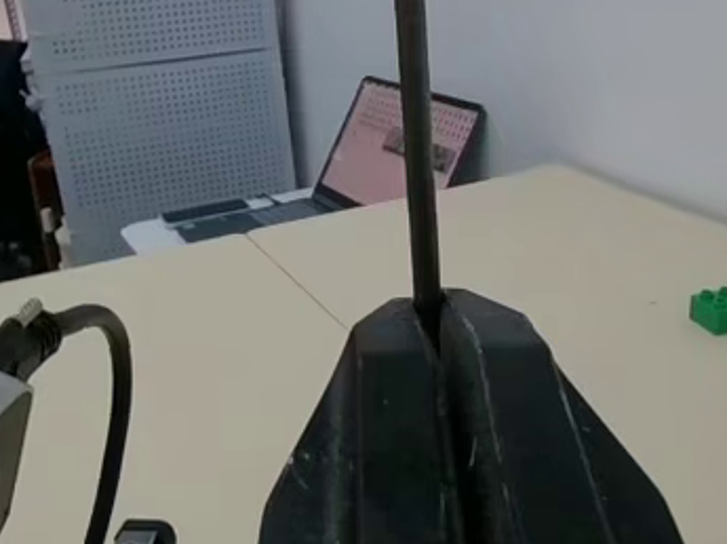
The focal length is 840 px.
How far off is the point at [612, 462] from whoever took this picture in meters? 0.068 m
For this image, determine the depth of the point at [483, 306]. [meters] 0.087 m
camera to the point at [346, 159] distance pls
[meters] 1.349 m
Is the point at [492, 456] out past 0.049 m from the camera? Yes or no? yes
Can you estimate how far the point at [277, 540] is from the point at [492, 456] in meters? 0.018 m
